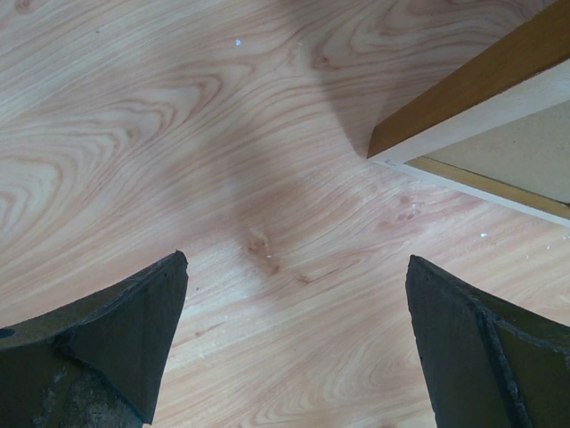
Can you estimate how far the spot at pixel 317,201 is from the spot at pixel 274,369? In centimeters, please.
~12 centimeters

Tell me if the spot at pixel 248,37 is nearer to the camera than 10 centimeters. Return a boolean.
false

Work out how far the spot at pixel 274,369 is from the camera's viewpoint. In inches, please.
~10 inches

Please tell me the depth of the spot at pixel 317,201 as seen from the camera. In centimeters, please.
~23 centimeters

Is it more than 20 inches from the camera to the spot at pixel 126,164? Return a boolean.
false

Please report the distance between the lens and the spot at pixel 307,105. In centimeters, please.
~21 centimeters

